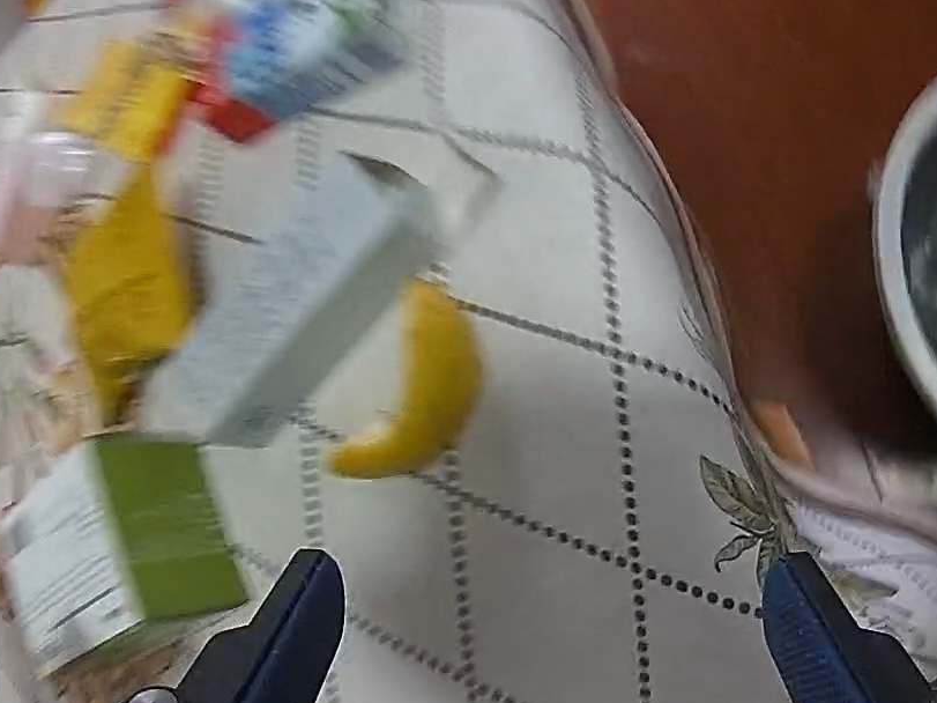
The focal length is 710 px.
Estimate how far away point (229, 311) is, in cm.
21.5
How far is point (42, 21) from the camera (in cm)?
36.7
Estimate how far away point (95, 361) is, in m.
0.239
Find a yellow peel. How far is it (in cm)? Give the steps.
Pixel: (406, 438)
Opposite edges: (381, 476), (458, 305)
Span in the image = sqrt((458 - 381)^2 + (476 - 305)^2) = 188 px
Actual span ≈ 5.4 cm
Depth = focal length * actual span / span in the image = 710 * 5.4 / 188 = 20.4 cm
